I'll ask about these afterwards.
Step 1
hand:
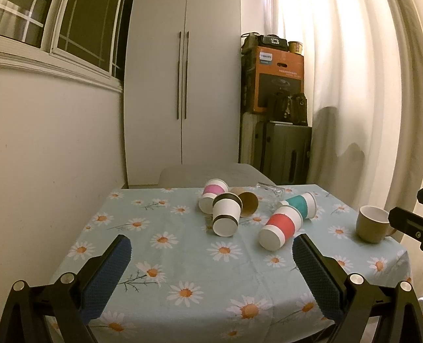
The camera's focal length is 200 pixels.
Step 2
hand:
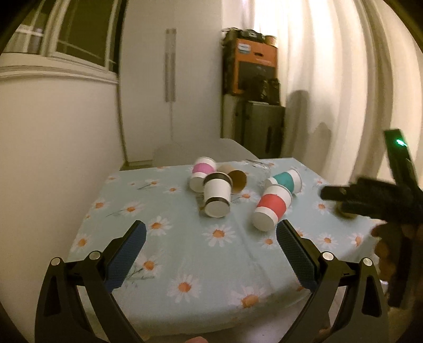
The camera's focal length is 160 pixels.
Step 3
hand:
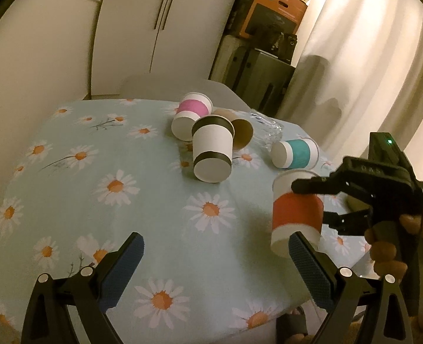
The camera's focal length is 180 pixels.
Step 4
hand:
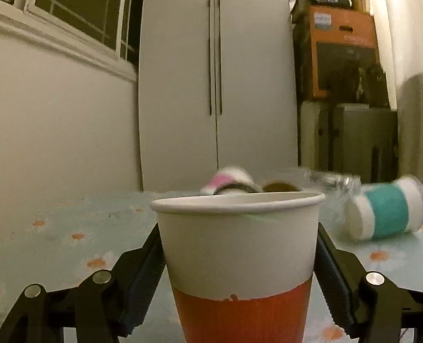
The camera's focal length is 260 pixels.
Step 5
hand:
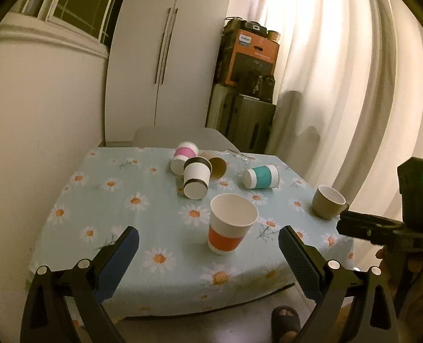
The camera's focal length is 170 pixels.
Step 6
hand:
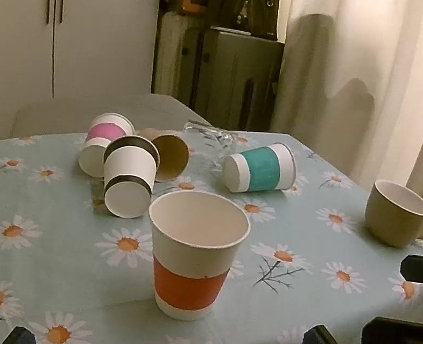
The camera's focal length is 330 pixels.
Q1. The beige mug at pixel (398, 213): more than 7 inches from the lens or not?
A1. yes

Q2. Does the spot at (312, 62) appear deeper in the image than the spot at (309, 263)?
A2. yes

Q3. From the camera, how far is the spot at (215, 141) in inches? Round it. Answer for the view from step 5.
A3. From the lens, the spot at (215, 141) is about 37 inches away.

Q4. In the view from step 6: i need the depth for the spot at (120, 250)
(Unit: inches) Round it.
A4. The z-distance from the camera to the spot at (120, 250) is 13 inches.

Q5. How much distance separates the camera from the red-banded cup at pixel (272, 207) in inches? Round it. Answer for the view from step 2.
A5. The scene depth at the red-banded cup at pixel (272, 207) is 12 inches.

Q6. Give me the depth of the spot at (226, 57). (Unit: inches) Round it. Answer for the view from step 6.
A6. Measured from the camera, the spot at (226, 57) is 49 inches away.

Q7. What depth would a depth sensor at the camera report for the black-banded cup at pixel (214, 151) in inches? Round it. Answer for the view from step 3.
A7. Along the camera's viewing axis, the black-banded cup at pixel (214, 151) is 10 inches out.

